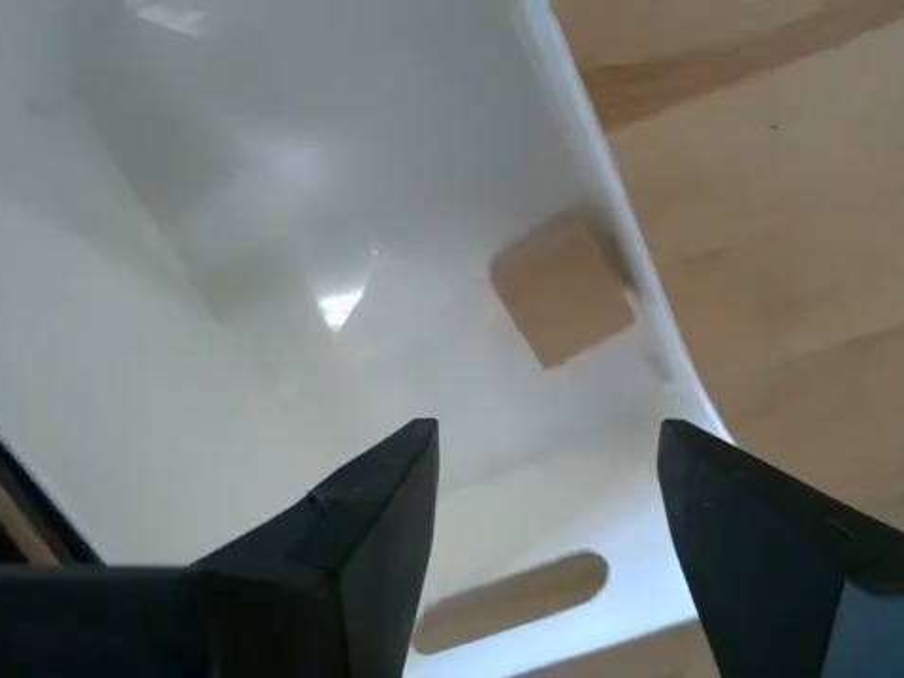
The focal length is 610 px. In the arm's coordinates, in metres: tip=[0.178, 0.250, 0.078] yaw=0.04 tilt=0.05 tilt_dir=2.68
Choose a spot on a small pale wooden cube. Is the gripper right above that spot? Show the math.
Small pale wooden cube: pixel (556, 274)
Going straight down, the gripper lands at: (549, 337)
Error right in the picture ≈ 0.002 m
Error up in the picture ≈ 0.018 m
Picture right, in the arm's axes = (cos(yaw), sin(yaw)) = (cos(0.04), sin(0.04)) = (0.999, 0.040)
Picture up, in the arm's axes = (-sin(yaw), cos(yaw)) = (-0.040, 0.999)
Move = error right × picture right + error up × picture up = 0.002 × (0.999, 0.040) + 0.018 × (-0.040, 0.999) = (0.001, 0.018) m
Goal = tip + move = (0.178, 0.250) + (0.001, 0.018) = (0.179, 0.268) m
Length of the move = √(0.001² + 0.018²) = 0.018 m
Lined up (within 0.02 m)? 0.018 < 0.02, so yes
